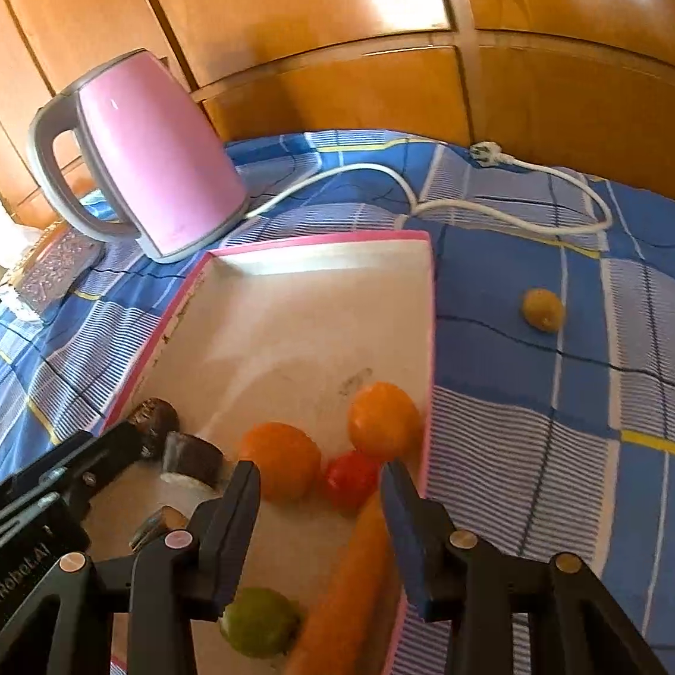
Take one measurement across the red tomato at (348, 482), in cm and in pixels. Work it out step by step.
Physical size ~ 2.7 cm
Opposite edges: (337, 508), (362, 453)
Size in the image = sqrt((362 - 337)**2 + (508 - 453)**2) = 60 px
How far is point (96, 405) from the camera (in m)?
0.270
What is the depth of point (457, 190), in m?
0.303
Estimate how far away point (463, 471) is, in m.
0.165
